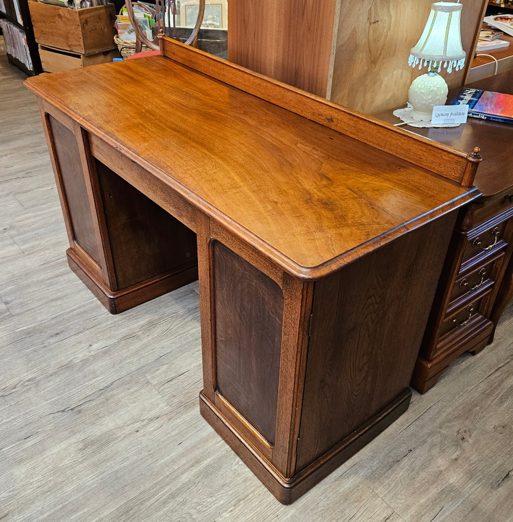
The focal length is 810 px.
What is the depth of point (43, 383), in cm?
263.3
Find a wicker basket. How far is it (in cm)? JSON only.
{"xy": [127, 46], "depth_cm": 423.5}
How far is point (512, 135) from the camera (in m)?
2.57
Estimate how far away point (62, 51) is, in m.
4.83
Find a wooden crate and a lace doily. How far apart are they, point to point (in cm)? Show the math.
Wooden crate: at (72, 58), depth ~ 472.6 cm
Lace doily: at (418, 124), depth ~ 261.0 cm
Offset across the image ~ 176.8 cm
Depth offset = 472.6 - 261.0 = 211.6 cm
Distance = sqrt(offset across the image**2 + depth offset**2) = sqrt(176.8**2 + 211.6**2) = 275.7 cm
